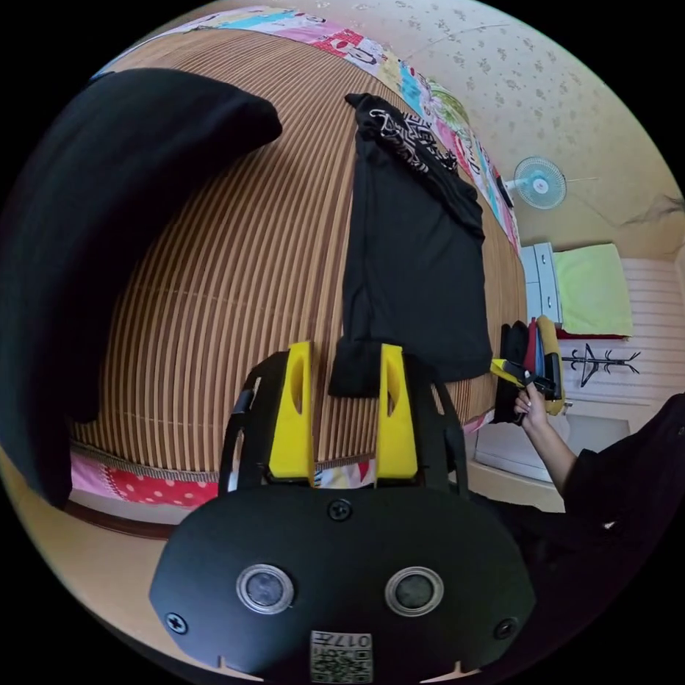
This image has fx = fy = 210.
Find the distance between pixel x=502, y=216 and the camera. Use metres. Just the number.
0.752
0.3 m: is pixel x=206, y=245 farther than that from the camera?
No.
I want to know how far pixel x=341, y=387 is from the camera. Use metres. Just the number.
0.200
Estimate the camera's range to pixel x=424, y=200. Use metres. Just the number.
0.288
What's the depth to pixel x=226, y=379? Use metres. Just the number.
0.145
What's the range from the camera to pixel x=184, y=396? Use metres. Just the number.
0.125
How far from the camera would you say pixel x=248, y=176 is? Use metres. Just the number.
0.145
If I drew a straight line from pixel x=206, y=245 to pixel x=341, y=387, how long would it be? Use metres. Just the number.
0.173
